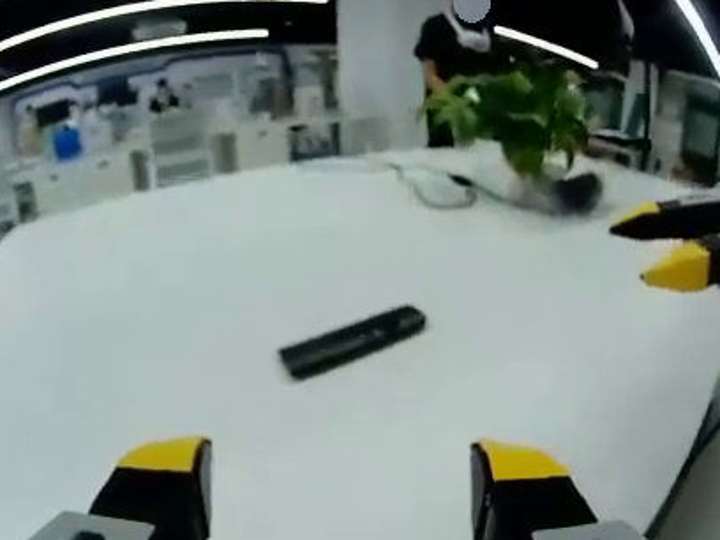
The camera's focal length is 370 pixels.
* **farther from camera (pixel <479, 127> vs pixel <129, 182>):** pixel <129, 182>
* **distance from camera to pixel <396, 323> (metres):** 0.37
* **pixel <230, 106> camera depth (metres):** 3.30
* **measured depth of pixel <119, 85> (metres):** 3.14
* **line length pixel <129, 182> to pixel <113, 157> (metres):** 0.22
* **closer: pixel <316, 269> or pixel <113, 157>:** pixel <316, 269>
